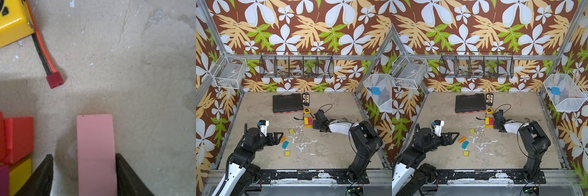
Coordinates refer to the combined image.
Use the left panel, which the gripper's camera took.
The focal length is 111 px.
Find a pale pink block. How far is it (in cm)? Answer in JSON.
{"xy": [96, 149], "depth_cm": 8.4}
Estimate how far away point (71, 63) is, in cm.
11.1
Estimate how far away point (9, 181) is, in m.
0.08
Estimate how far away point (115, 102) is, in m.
0.10
